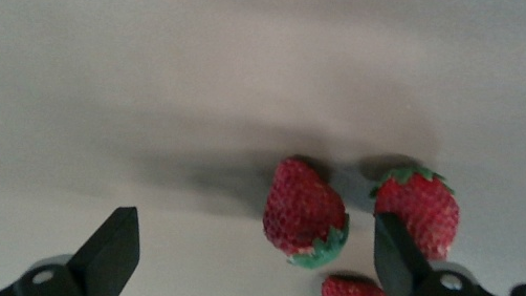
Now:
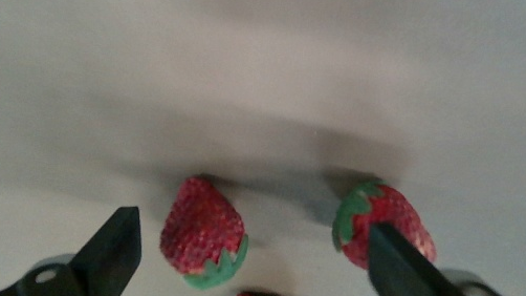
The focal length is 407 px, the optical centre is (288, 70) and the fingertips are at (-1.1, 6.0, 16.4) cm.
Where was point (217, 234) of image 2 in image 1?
[321, 213]
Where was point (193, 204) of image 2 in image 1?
[294, 184]
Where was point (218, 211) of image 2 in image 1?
[319, 190]
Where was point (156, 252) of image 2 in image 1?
[257, 235]
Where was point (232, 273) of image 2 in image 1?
[339, 251]
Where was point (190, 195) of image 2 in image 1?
[289, 176]
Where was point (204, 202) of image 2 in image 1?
[305, 182]
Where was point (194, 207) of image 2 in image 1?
[295, 187]
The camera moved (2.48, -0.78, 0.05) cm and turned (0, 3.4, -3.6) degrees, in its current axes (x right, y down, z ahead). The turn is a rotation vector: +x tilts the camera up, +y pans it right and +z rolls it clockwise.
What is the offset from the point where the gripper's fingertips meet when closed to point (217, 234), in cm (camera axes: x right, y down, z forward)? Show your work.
Same point in image 1: (321, 213)
Lens distortion: small
With the camera's turn undone = (321, 213) rotated by (0, -3.4, 3.6) degrees = (288, 214)
Shift in x = 288 - 217 = 71 px
Pixels from centre = 288 - 288 = 0 px
Depth = (focal length × move right - pixels from centre × move ahead) / shift = (407 × 2.48 - 0 × 0.05) / 71 = (1009.36 - 0) / 71 = 1009.36 / 71 = 14.2 cm
Right of the camera = (x - centre x) × depth / focal length = (217 - 288) × 14.2 / 407 = -2.5 cm
Down from the camera = (y - centre y) × depth / focal length = (234 - 70) × 14.2 / 407 = 5.7 cm
From the fingertips = (right, down, depth) - fingertips = (-2.5, 5.7, 14.2) - (-1.1, 6.0, 16.4) = (-1.4, -0.3, -2.2) cm
Between the fingers? yes
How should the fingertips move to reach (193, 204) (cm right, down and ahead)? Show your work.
Same point in image 1: (294, 184)
Lens distortion: small
With the camera's turn undone = (294, 184) rotated by (0, -3.4, 3.6) degrees = (263, 184)
Shift in x = 263 - 193 = 70 px
Pixels from centre = 263 - 288 = -25 px
Depth = (focal length × move right - pixels from centre × move ahead) / shift = (407 × 2.48 - (-25) × 0.05) / 70 = (1009.36 - (-1.25)) / 70 = 1010.61 / 70 = 14.4 cm
Right of the camera = (x - centre x) × depth / focal length = (193 - 288) × 14.4 / 407 = -3.4 cm
Down from the camera = (y - centre y) × depth / focal length = (204 - 70) × 14.4 / 407 = 4.7 cm
From the fingertips = (right, down, depth) - fingertips = (-3.4, 4.7, 14.4) - (-1.1, 6.0, 16.4) = (-2.3, -1.3, -2.0) cm
Between the fingers? maybe
